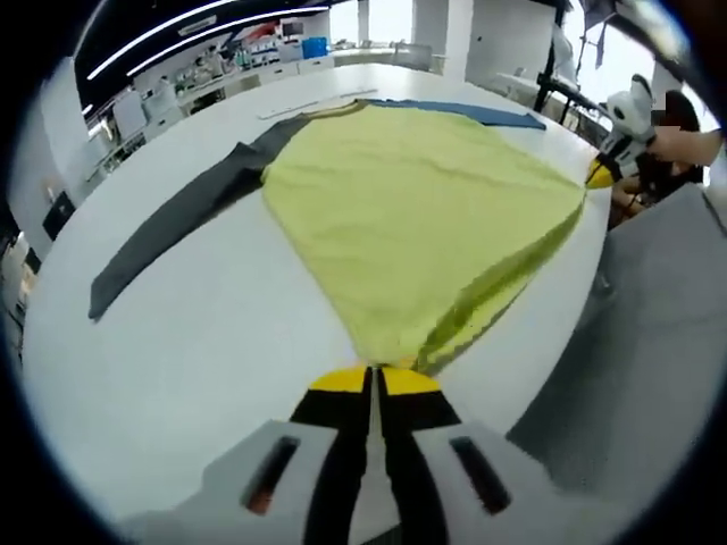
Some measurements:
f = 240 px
**Where in the image can you see a white table?**
<217, 341>

**Measure the point at <457, 123> to the dark grey sleeve seen at <182, 221>, straight line. Report lengths in millimeters. A rough figure will do.**
About 434 millimeters.

**Where in the image can you see the yellow garment?**
<422, 217>

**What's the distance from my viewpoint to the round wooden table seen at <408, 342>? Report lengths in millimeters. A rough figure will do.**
I can't tell, because I don't see any round wooden table.

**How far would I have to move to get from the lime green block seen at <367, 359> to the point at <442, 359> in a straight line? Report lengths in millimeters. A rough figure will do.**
I don't see any lime green block in this image.

